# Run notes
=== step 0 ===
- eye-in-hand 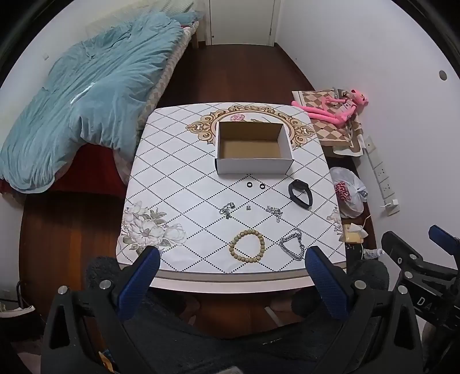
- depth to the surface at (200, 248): 37.3 centimetres
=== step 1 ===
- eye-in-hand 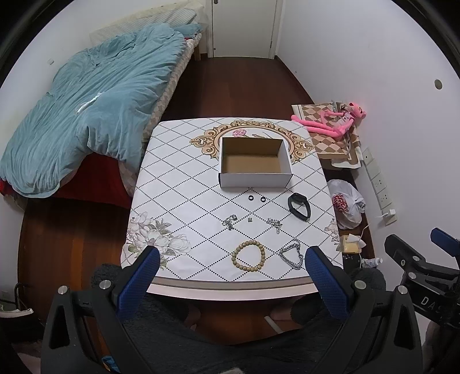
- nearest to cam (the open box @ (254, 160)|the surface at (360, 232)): the open box @ (254, 160)
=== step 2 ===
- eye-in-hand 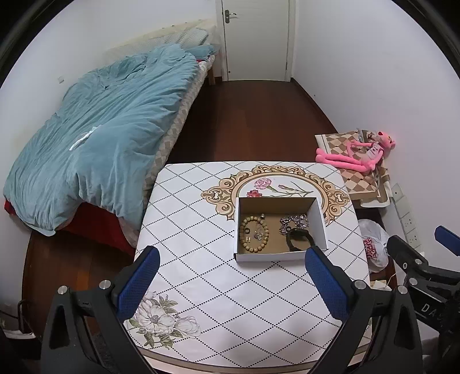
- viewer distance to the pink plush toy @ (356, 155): 81.8 centimetres
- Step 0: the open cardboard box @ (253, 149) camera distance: 47.3 centimetres
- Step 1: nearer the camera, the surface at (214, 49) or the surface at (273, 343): the surface at (273, 343)
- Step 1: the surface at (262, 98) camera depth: 140.1 centimetres
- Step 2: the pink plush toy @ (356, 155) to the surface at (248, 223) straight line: 85.4 centimetres
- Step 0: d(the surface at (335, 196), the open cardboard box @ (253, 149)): 26.3 centimetres
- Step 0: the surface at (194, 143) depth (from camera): 48.1 centimetres
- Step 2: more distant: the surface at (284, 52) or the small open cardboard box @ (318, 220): the surface at (284, 52)
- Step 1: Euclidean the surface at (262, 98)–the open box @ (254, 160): 119.9 centimetres
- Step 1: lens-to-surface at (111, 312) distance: 5.0 centimetres
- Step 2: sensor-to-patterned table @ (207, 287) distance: 32.7 centimetres
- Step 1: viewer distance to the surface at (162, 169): 49.2 centimetres
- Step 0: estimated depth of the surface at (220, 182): 43.5 centimetres
